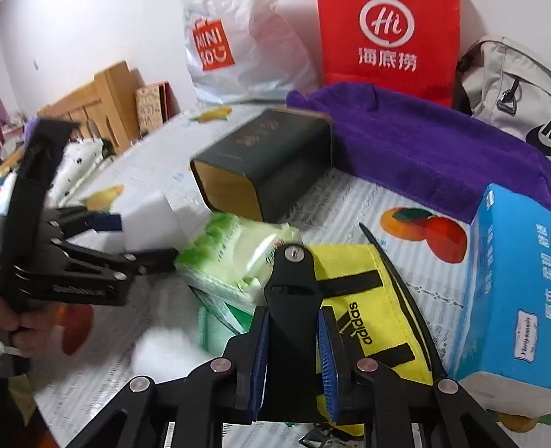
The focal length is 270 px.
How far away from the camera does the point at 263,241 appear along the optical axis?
0.502 feet

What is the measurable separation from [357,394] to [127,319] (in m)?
0.189

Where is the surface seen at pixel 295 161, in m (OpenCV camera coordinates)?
(0.016, -0.052, 0.217)

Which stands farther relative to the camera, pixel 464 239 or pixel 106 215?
pixel 106 215

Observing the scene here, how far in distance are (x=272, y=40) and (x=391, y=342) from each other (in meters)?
0.439

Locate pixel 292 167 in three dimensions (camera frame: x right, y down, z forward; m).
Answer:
(0.014, -0.047, 0.217)

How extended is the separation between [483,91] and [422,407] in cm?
44.2

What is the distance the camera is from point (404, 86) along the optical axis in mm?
355

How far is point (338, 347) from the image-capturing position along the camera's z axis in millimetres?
80

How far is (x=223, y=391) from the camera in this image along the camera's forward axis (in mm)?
66

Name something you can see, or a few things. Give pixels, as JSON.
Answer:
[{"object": "blue tissue pack", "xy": [522, 294]}, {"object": "grey Nike bag", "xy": [548, 129]}]

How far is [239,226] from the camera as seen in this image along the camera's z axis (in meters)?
0.168

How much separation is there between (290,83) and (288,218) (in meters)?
0.299

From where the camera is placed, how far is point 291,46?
15.12 inches

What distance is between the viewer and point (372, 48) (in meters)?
0.340

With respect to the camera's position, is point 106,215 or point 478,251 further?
point 106,215

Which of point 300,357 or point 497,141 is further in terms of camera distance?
point 497,141

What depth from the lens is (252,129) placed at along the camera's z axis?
0.236 metres
